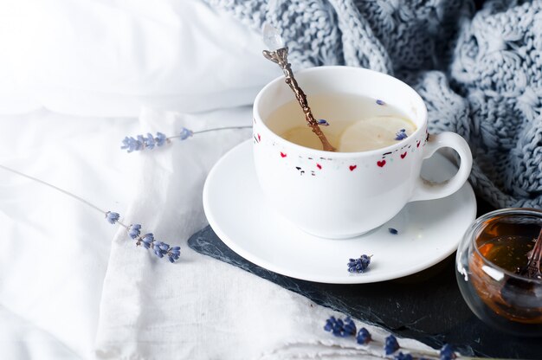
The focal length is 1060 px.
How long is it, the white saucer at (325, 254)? 14.0 centimetres
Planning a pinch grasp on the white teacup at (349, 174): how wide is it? 8.9 centimetres
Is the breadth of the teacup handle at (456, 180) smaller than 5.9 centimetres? Yes
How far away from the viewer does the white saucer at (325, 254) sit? 57.6 centimetres
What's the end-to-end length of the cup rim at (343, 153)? 9.0 centimetres
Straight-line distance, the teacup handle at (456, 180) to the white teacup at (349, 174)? 7.2 centimetres
